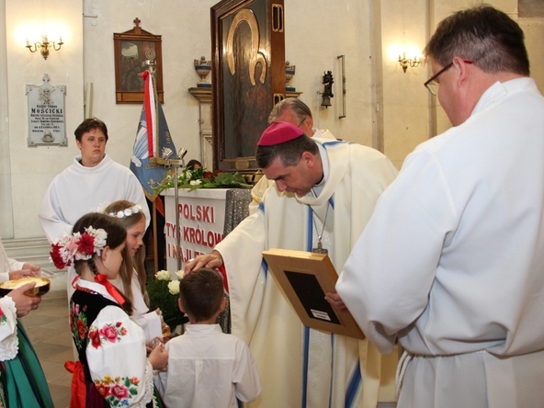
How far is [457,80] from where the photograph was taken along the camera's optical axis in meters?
1.73

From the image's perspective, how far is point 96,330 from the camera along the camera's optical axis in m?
2.29

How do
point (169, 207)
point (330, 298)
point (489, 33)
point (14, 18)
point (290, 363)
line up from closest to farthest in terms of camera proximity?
point (489, 33)
point (330, 298)
point (290, 363)
point (169, 207)
point (14, 18)

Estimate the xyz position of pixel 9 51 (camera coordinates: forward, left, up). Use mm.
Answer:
(8778, 3881, 2251)

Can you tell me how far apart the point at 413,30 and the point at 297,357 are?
922 cm

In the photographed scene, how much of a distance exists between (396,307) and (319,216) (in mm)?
1455

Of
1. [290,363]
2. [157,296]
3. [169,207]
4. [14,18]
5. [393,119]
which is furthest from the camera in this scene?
[393,119]

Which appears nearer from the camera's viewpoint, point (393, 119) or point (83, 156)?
point (83, 156)

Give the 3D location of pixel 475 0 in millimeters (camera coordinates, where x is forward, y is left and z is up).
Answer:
(11067, -3659, 3663)

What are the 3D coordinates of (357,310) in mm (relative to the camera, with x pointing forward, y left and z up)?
(1716, -241, -301)

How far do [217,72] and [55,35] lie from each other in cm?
327

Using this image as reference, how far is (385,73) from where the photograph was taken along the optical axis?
11.2 meters

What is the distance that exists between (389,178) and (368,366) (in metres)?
0.90

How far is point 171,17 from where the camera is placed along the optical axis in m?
10.2

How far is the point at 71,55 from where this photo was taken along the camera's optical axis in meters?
9.15

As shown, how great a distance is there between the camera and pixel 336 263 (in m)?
2.98

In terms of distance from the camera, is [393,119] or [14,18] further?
[393,119]

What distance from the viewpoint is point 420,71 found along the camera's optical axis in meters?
11.2

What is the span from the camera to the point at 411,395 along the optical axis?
182cm

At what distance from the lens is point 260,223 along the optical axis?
3.29 metres

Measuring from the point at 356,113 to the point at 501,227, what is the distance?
33.2 ft

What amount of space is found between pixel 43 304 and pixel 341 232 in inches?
241

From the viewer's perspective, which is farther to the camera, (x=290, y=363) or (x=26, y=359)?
(x=290, y=363)
